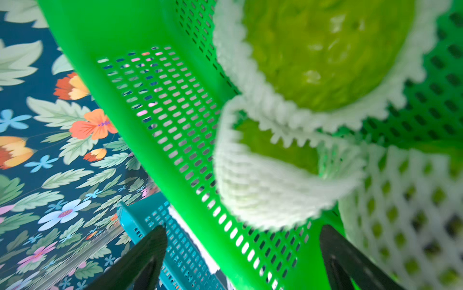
1. Tell the distance of the fingers tips to the blue basket near 185,273. I need it in centimeters. No need to be exact.
28cm
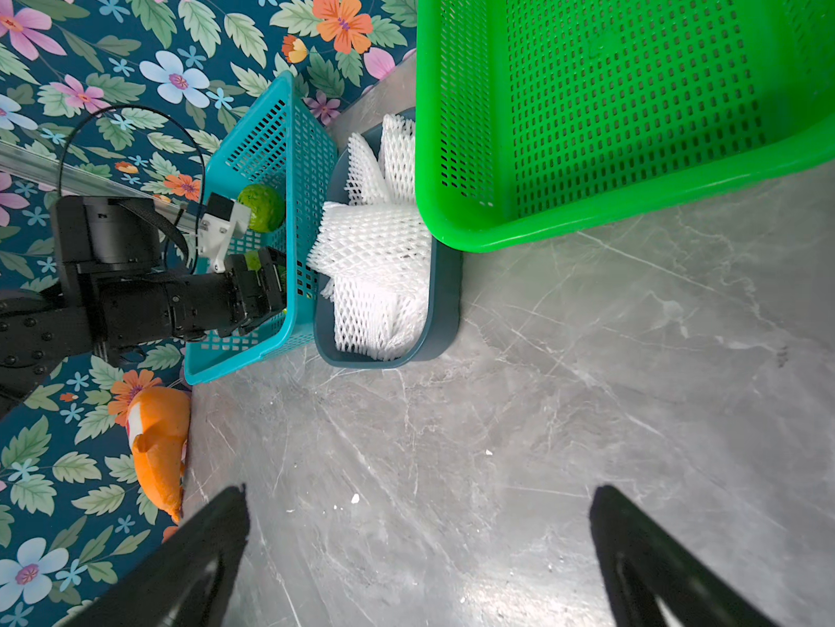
2. Tell the distance of the fingers tips to the green perforated basket near 597,112. I need it in centimeters. No need to be exact.
33cm
